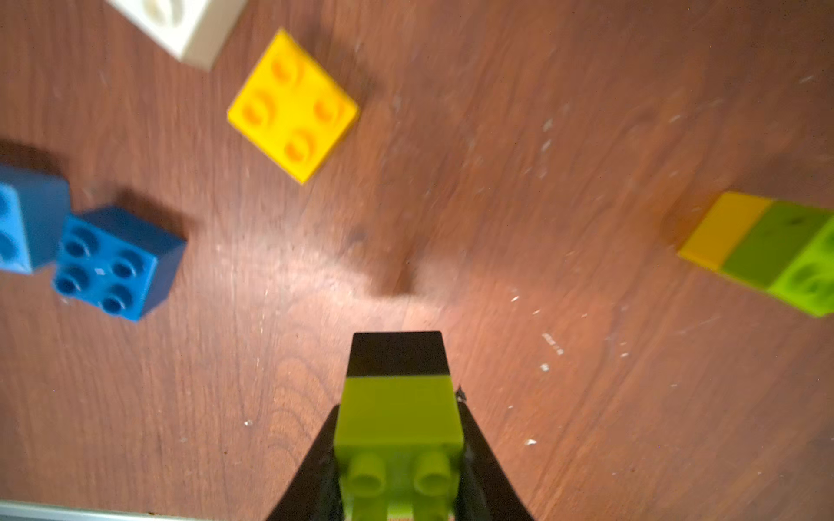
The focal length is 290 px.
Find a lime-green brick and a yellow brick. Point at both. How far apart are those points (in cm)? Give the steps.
Lime-green brick: at (398, 442), depth ≈ 6.7 cm
Yellow brick: at (293, 113), depth ≈ 9.6 cm
Difference in the image plane ≈ 9.1 cm
Depth difference = 9.6 − 6.7 = 2.9 cm
Straight-line distance = √(difference in the image plane² + depth difference²) = √(9.1² + 2.9²) = 9.6 cm
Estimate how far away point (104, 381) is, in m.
0.148
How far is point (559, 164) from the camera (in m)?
0.128
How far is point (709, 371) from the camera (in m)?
0.177
